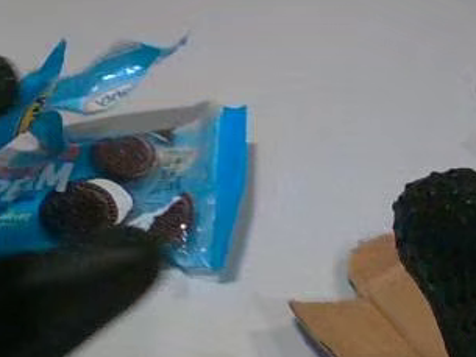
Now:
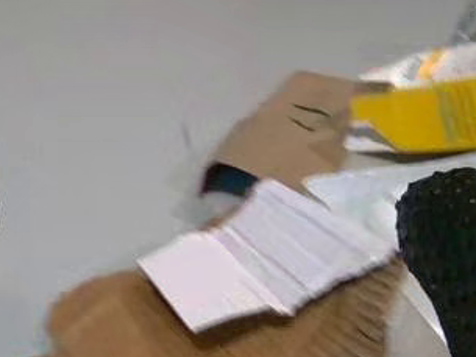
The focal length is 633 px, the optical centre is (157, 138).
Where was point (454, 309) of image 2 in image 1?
on the gripper
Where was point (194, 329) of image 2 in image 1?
out of view
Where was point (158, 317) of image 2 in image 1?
out of view
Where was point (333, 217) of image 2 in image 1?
out of view
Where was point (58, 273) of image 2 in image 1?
[351, 220]
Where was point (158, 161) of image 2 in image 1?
[449, 122]
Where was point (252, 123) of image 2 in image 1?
out of view
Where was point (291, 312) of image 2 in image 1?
out of view
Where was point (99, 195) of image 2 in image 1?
[386, 148]
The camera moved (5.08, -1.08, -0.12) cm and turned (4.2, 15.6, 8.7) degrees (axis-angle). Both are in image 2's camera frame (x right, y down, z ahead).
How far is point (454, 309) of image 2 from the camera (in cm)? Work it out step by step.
Same point in image 1: it moves with the camera, so can't triangulate
Estimated depth: about 8.9 cm
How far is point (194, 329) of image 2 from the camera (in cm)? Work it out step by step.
Same point in image 1: out of view, so can't triangulate
Estimated depth: about 19.2 cm
